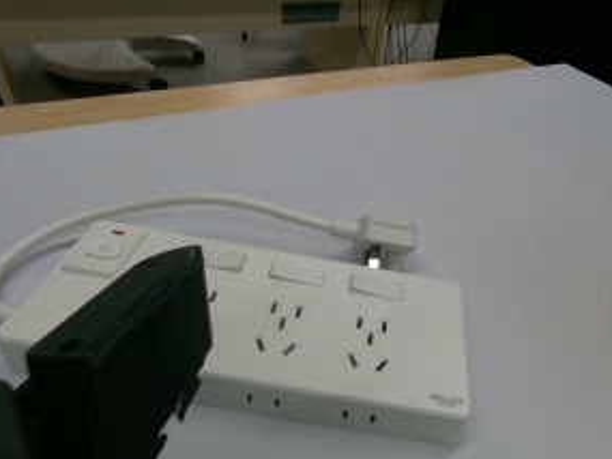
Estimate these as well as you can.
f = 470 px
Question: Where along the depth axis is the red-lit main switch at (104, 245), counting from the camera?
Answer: 265 millimetres

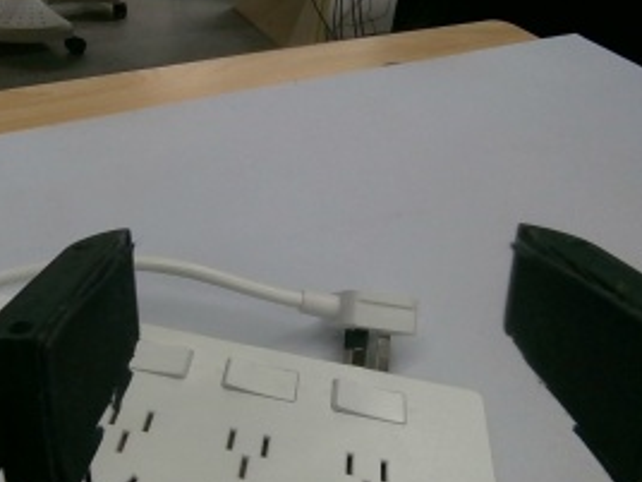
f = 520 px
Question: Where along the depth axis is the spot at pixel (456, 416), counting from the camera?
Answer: 217 millimetres

